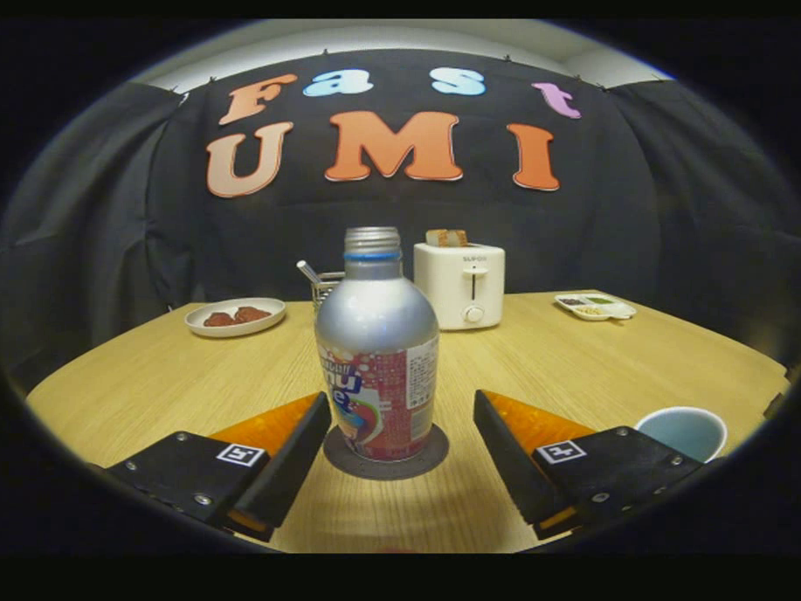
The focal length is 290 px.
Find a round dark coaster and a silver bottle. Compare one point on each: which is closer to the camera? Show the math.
Round dark coaster: pixel (389, 471), depth ~ 18.0 cm
Silver bottle: pixel (376, 348), depth ~ 14.0 cm
Comparison: 14.0 < 18.0
Closer: silver bottle
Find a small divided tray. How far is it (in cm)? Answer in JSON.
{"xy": [596, 306], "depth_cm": 49.8}
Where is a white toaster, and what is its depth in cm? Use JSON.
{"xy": [459, 284], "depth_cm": 44.2}
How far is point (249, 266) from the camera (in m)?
0.794
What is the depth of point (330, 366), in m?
0.153
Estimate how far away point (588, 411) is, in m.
0.225
